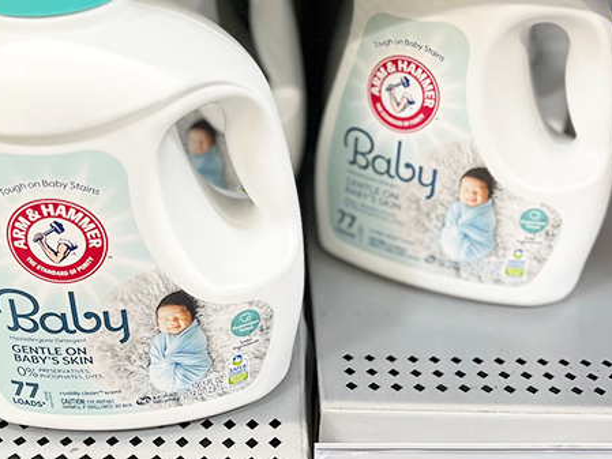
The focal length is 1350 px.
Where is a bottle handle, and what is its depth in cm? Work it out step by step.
Location: (214, 219)
Edges: (217, 83), (228, 301)
Size in pixels = √((228 − 217)² + (301 − 83)²) = 218 px
Real size ≈ 13.0 cm
Distance = focal length × real size ÷ size in pixels = 1350 × 13.0 ÷ 218 = 80.5 cm
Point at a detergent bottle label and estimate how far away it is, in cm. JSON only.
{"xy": [94, 298], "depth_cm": 79.6}
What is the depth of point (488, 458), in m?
0.833
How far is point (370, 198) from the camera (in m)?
0.953
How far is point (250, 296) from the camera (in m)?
0.818
